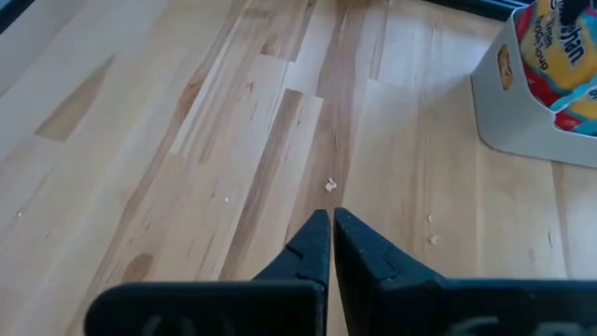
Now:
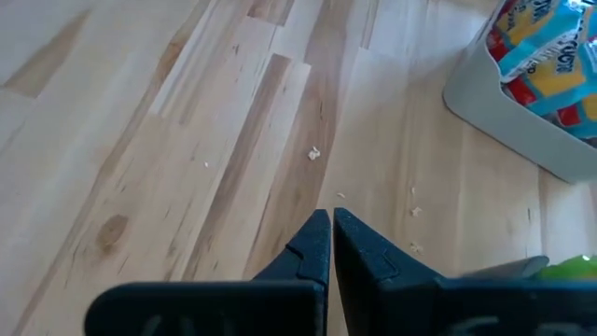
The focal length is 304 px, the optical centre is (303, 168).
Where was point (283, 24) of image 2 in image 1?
[294, 60]
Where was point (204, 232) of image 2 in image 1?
[226, 269]
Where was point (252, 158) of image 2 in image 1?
[270, 192]
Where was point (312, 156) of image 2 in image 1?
[329, 188]
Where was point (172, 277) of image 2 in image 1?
hidden
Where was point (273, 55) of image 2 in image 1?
[286, 90]
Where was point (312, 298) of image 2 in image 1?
on the gripper
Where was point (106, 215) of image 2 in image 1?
[131, 254]
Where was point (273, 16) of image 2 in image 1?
[285, 53]
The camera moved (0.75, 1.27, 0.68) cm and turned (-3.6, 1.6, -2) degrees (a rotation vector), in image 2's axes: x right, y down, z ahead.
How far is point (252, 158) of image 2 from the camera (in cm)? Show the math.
Same point in image 1: (270, 192)
Lens distortion: small
Corrected for the turn = (270, 192) rotated by (3.6, -1.6, 2) degrees = (261, 172)
Shift in y = 172 − 158 = 14 px
Pixels from centre = 172 − 168 = 4 px
Depth = (focal length × move down − pixels from centre × move ahead) / shift = (304 × 1.27 − 4 × 0.68) / 14 = (386.08 − 2.72) / 14 = 383.36 / 14 = 27.4 cm
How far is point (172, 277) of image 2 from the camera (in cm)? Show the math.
Same point in image 1: hidden, so can't triangulate
Depth by eye ≈ 23.5 cm
